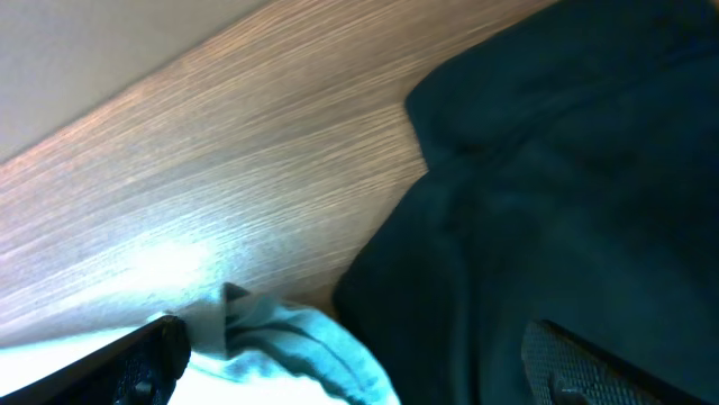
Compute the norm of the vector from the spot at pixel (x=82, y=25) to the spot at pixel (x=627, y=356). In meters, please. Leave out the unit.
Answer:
0.425
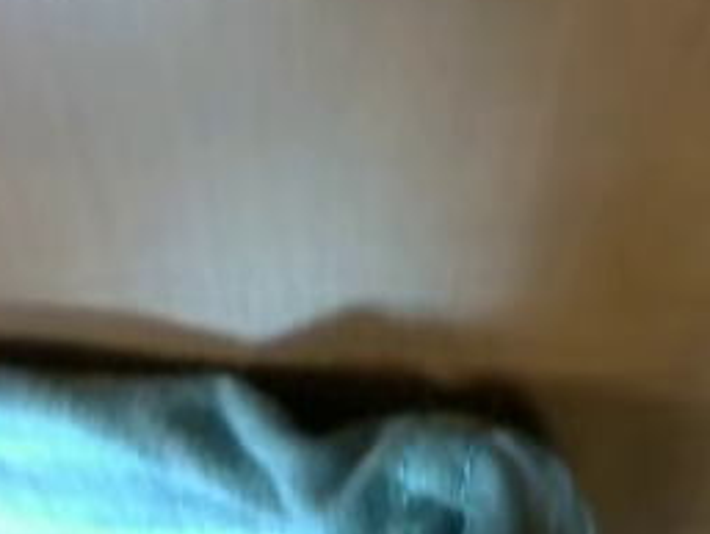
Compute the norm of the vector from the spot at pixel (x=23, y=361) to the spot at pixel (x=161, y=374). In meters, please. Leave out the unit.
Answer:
0.016
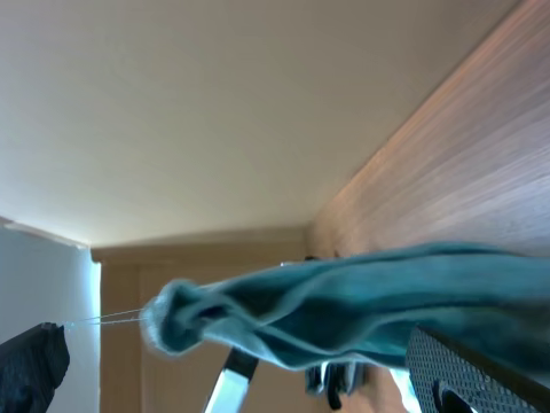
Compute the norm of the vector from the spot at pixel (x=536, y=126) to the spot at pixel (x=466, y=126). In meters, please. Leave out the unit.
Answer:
0.095
